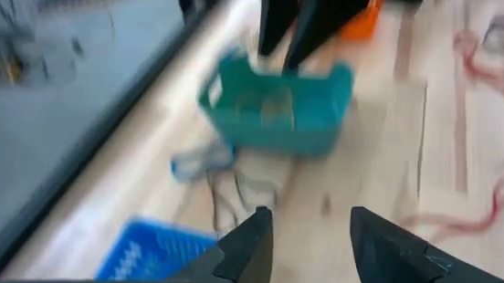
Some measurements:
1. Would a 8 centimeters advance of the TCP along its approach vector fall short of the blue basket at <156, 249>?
yep
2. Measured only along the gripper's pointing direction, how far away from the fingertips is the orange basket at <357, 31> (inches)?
14.3 inches or so.
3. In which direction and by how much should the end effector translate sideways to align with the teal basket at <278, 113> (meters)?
Roughly 0.020 meters left for the teal basket at <278, 113>.
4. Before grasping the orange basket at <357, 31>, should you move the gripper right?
yep
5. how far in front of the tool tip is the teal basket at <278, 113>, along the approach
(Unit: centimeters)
Approx. 26.2 centimeters.
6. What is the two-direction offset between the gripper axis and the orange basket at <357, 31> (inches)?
Aligning the claw with the orange basket at <357, 31> in the gripper's own frame takes 3.6 inches right and 3.7 inches up.
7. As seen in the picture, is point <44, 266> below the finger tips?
Yep.
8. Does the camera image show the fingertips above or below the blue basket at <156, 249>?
In the camera image, the fingertips are above the blue basket at <156, 249>.
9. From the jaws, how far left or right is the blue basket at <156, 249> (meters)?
For the blue basket at <156, 249>: 0.118 meters left.
